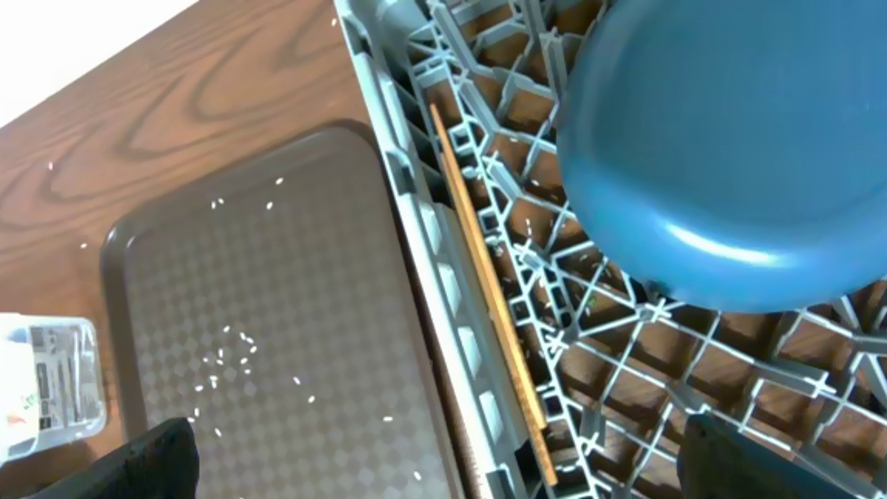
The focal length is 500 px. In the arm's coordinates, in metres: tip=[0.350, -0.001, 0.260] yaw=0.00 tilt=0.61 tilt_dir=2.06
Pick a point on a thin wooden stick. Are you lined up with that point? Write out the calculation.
Thin wooden stick: at (530, 407)
Going straight down, the gripper lands at: (564, 365)
Error right in the image ≈ -0.020 m
Error up in the image ≈ -0.026 m
Image right, in the arm's axes = (cos(yaw), sin(yaw)) = (cos(0.00), sin(0.00)) = (1.000, 0.000)
Image up, in the arm's axes = (-sin(yaw), cos(yaw)) = (0.000, 1.000)
Move = error right × image right + error up × image up = -0.020 × (1.000, 0.000) + (-0.026) × (0.000, 1.000) = (-0.020, -0.026) m
Target = tip + move = (0.350, -0.001) + (-0.020, -0.026) = (0.330, -0.027) m
Distance to move = √((-0.020)² + (-0.026)²) = 0.033 m
Lined up (within 0.02 m)? 0.033 ≥ 0.02, so no
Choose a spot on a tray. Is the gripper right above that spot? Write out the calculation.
Tray: at (269, 345)
Going straight down, the gripper lands at: (564, 365)
Error right in the image ≈ -0.241 m
Error up in the image ≈ 0.009 m
Image right, in the arm's axes = (cos(yaw), sin(yaw)) = (cos(0.00), sin(0.00)) = (1.000, 0.000)
Image up, in the arm's axes = (-sin(yaw), cos(yaw)) = (0.000, 1.000)
Move = error right × image right + error up × image up = -0.241 × (1.000, 0.000) + 0.009 × (0.000, 1.000) = (-0.241, 0.009) m
Target = tip + move = (0.350, -0.001) + (-0.241, 0.009) = (0.109, 0.008) m
Distance to move = √((-0.241)² + 0.009²) = 0.241 m
Lined up (within 0.02 m)? 0.241 ≥ 0.02, so no
